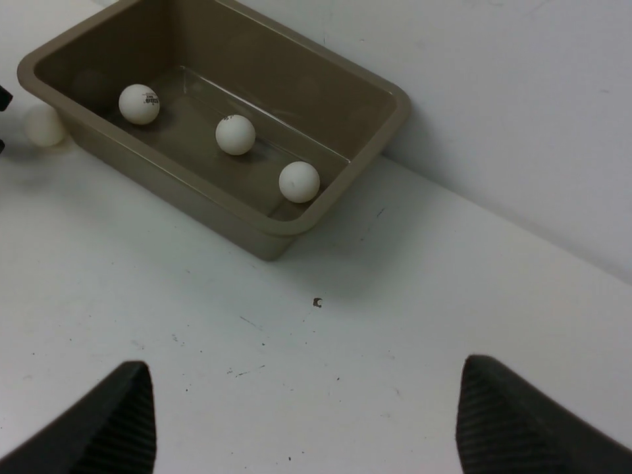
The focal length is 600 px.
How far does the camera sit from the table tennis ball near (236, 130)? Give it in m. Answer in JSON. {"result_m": 0.586}
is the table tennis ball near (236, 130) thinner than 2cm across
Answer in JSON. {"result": false}
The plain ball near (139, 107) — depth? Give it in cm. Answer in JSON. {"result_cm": 58.8}
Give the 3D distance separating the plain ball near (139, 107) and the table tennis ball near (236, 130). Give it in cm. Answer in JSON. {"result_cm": 9.8}
